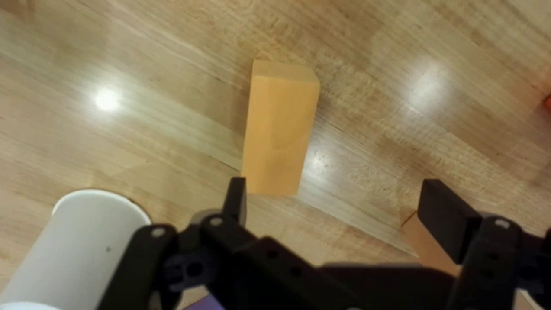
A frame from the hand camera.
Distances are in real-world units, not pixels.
how far away is the point at x=373, y=18 from the point at x=484, y=271
Reply in plain English.
Answer: approx 6.1 inches
distance from camera to the point at x=349, y=87? Reply in plain English.
Answer: 8.3 inches.
From where the camera is, is the point at x=297, y=89 the more distant one compared to the point at x=491, y=48?
Answer: no
